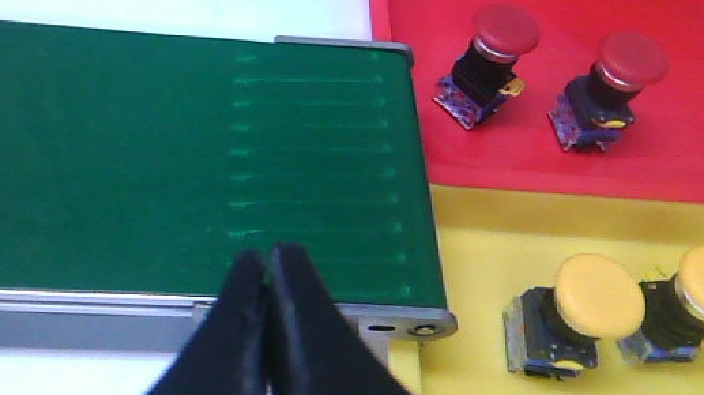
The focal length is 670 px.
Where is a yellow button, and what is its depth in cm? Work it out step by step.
Location: (598, 297)
Edges: (554, 296), (642, 296)
Size in pixels = 642 - 554 = 88 px
True size ≈ 3.6 cm
Depth = focal length · true size / size in pixels = 670 · 3.6 / 88 = 27.4 cm
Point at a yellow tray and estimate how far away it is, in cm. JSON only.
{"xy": [504, 239], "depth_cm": 38.6}
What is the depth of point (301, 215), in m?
0.309
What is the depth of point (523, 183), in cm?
37.4
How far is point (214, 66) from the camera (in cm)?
35.6
